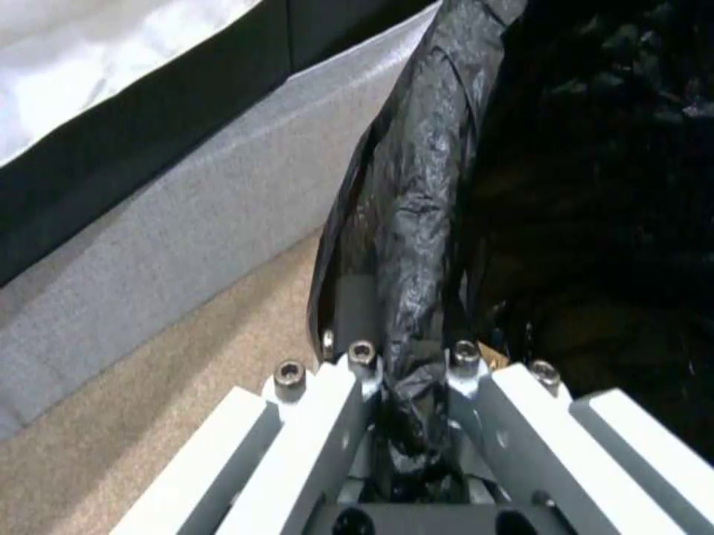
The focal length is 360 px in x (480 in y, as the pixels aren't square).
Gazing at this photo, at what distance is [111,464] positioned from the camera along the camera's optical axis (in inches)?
15.86

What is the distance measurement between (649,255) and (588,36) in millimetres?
106

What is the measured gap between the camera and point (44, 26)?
7.36 inches

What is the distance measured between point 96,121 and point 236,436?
27.5cm

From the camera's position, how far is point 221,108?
1.178ft

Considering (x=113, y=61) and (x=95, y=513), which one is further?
(x=95, y=513)

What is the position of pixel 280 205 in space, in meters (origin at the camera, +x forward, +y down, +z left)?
(0.486, -0.061, 0.101)

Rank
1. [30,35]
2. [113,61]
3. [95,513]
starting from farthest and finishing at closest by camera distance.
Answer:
[95,513] > [113,61] > [30,35]

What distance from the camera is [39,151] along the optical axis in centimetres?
24.0

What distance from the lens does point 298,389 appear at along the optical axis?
8.9 cm

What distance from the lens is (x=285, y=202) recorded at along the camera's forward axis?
48.9cm

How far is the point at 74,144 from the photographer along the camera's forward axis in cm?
26.0

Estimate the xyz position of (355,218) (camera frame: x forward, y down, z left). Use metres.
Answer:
(0.133, -0.013, 0.000)

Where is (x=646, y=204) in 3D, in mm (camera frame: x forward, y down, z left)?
(193, -25, -156)

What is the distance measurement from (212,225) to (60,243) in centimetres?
15.3

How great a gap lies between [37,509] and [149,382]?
13.4 cm

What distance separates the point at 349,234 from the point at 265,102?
31.1cm

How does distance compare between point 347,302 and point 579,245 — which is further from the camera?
point 579,245

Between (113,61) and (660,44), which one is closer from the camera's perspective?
(660,44)

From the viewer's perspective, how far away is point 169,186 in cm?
36.4

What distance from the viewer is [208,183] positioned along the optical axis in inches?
15.47

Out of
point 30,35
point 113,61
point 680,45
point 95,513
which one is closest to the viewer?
point 680,45

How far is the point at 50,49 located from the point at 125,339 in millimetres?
310
